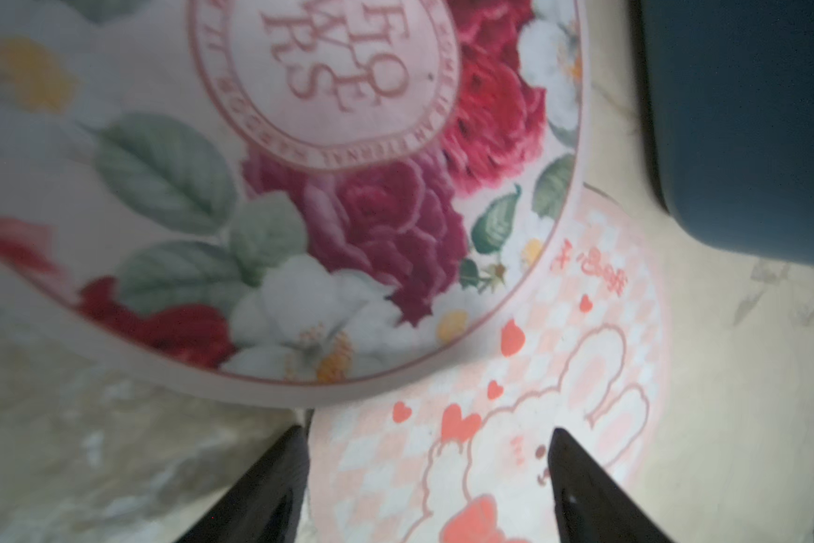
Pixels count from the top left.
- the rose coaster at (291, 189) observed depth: 7.5 cm
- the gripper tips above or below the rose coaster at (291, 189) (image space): below
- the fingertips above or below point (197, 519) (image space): above
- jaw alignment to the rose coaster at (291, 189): left 3.6 cm and up 7.0 cm
